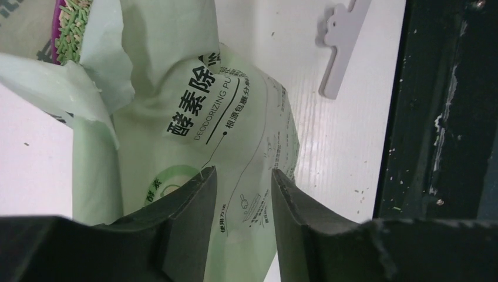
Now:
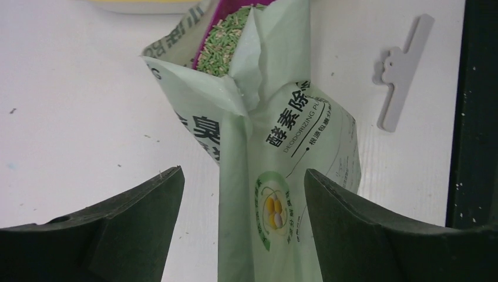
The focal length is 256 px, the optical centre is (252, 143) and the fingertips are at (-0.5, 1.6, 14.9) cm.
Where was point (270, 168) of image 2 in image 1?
[176, 162]
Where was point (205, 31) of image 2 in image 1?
out of view
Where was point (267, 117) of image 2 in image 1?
[164, 103]
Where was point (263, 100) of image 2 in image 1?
[150, 86]
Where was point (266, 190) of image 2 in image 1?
[170, 188]
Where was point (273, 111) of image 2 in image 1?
[171, 94]
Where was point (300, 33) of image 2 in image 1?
out of view
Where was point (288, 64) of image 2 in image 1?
[178, 35]
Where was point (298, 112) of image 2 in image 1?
[203, 94]
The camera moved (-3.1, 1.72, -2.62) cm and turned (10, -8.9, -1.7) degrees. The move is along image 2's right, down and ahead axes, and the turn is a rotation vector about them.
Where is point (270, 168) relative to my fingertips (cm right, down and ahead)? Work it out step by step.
Match in image 1: (176, 162)
Lens distortion: small
With the camera's turn undone = (176, 162) rotated by (-10, 8.9, 1.7) degrees = (215, 205)
Shift in x = 215 - 270 = -55 px
Pixels from centre = 215 - 252 = -37 px
Depth = (focal length · move right - pixels from centre · move ahead) / shift = (256 · (-3.1) - (-37) · (-2.62)) / (-55) = (-793.6 - 96.94) / (-55) = -890.54 / (-55) = 16.2 cm
Right of the camera = (x - centre x) · depth / focal length = (270 - 252) · 16.2 / 256 = 1.1 cm
Down from the camera = (y - centre y) · depth / focal length = (168 - 143) · 16.2 / 256 = 1.6 cm
Offset = (right, down, depth) - fingertips = (1.1, 1.6, 16.2) - (-0.5, 1.6, 14.9) = (1.6, 0.0, 1.3) cm
Between the fingers? maybe
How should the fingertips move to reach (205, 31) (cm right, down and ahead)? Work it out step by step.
Match in image 1: out of view, so can't triangulate
Depth by eye ≈ 16.8 cm
Right of the camera = (x - centre x) · depth / focal length = (205 - 252) · 16.8 / 256 = -3.1 cm
Down from the camera = (y - centre y) · depth / focal length = (31 - 143) · 16.8 / 256 = -7.4 cm
Offset = (right, down, depth) - fingertips = (-3.1, -7.4, 16.8) - (-0.5, 1.6, 14.9) = (-2.6, -9.0, 1.9) cm
Between the fingers? no
